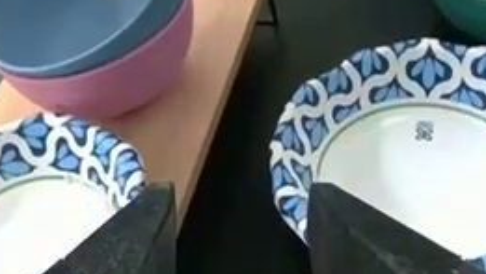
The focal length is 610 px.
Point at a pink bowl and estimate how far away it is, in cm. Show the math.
Location: (101, 94)
Edges: (35, 102), (191, 36)
Size in pixels = sqrt((191 - 35)^2 + (102 - 36)^2) = 169 px
Real size ≈ 10.9 cm
Depth = focal length * real size / size in pixels = 610 * 10.9 / 169 = 39.3 cm
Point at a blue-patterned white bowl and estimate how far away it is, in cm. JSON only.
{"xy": [462, 135], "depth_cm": 39.9}
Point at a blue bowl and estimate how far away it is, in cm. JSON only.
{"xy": [60, 28], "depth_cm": 44.1}
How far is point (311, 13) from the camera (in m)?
0.528
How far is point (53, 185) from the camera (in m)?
0.397
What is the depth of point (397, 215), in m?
0.370
